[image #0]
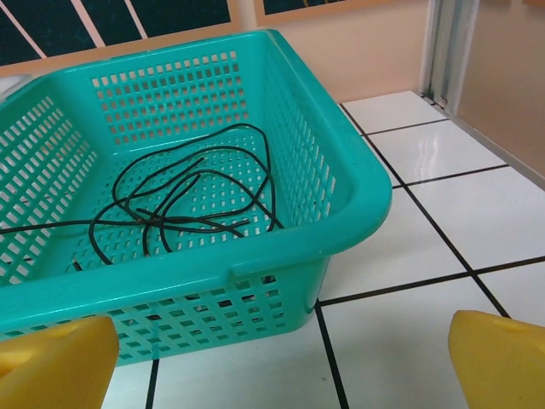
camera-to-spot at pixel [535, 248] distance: 21.8 cm
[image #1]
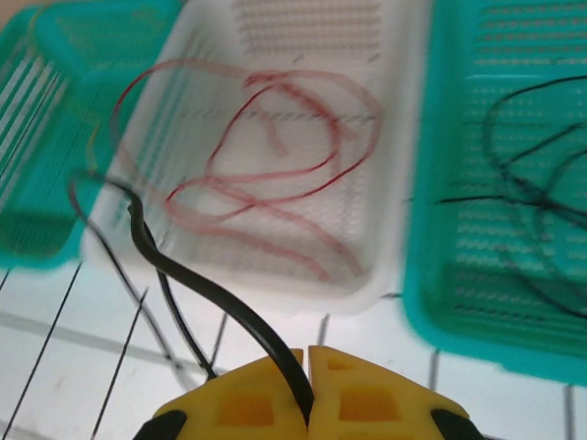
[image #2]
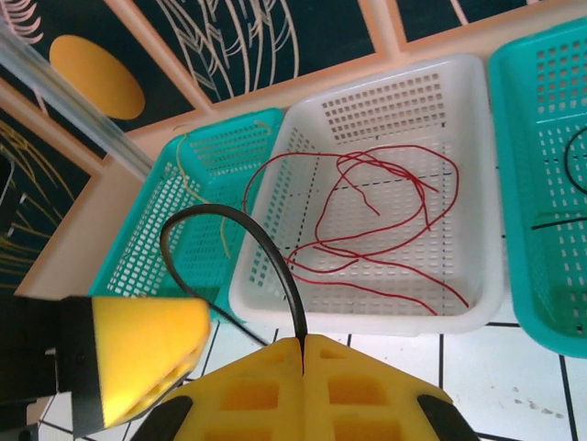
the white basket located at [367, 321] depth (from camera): 30.4 cm
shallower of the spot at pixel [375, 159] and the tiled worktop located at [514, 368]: the tiled worktop located at [514, 368]
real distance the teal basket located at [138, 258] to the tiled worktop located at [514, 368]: 52.6 cm
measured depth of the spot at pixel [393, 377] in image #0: 16.9 cm
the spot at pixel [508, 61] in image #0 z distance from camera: 36.1 cm
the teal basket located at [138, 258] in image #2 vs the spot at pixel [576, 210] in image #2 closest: the spot at pixel [576, 210] in image #2
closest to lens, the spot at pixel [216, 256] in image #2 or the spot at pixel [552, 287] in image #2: the spot at pixel [552, 287] in image #2
